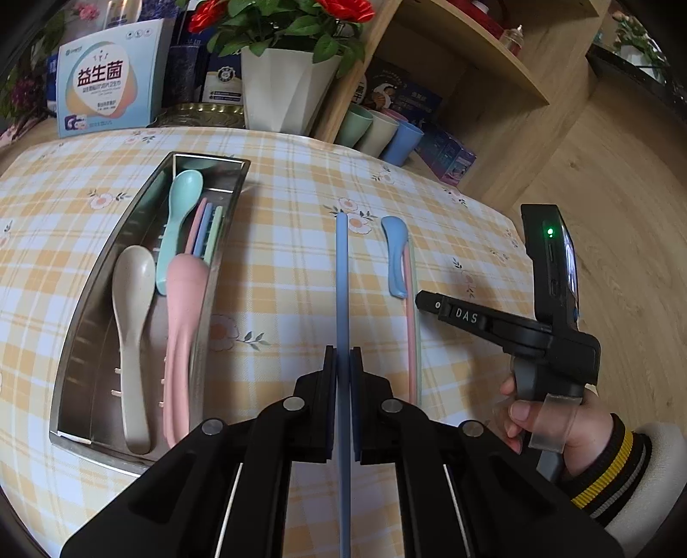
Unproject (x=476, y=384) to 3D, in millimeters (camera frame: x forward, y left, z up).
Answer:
(234, -139, -102)

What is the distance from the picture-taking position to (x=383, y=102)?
1.759 feet

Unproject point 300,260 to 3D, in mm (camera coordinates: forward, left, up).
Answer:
(247, 39, 23)

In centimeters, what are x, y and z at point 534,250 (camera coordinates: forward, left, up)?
(13.6, -12.3, 2.3)

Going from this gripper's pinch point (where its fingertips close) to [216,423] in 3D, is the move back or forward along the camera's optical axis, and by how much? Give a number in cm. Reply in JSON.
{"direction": "back", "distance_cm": 6.8}

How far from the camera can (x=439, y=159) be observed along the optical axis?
639 millimetres

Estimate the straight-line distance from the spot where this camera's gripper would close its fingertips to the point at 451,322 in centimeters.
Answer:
9.0

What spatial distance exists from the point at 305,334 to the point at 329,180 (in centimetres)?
24.9

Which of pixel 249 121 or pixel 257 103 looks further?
pixel 249 121

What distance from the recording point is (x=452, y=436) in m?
0.063

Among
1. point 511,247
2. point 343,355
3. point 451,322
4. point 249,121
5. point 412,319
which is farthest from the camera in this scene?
point 511,247

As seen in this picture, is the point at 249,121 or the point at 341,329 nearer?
the point at 341,329

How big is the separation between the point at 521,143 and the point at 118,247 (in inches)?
29.03

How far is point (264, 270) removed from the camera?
225 millimetres

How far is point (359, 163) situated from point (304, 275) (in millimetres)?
276

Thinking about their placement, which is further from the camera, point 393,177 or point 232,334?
point 393,177

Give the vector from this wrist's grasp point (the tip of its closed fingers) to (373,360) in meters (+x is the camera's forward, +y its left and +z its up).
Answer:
(0.081, -0.026, -0.027)

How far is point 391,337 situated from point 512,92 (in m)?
0.694

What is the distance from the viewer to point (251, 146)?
346 millimetres

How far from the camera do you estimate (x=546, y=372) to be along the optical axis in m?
0.118

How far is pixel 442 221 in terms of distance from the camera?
0.422 m

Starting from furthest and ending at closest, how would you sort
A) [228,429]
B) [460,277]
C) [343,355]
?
[460,277] → [343,355] → [228,429]

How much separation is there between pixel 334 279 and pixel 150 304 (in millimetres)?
164

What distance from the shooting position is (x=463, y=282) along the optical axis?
33.4 centimetres

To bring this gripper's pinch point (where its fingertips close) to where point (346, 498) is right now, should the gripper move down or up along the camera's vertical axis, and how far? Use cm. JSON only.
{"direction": "down", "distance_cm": 8.1}

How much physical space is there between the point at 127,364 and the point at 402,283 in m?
0.256

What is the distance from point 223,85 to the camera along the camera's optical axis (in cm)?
46.2
